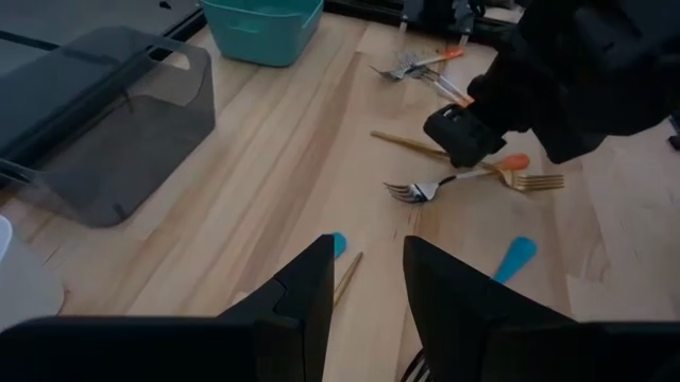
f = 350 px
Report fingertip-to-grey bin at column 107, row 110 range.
0.423 meters
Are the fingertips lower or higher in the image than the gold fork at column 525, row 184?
lower
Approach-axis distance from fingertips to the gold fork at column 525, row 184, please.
0.271 meters
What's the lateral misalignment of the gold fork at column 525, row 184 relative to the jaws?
0.195 meters to the right
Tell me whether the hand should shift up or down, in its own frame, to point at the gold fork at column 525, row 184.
down
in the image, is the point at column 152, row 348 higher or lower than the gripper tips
lower
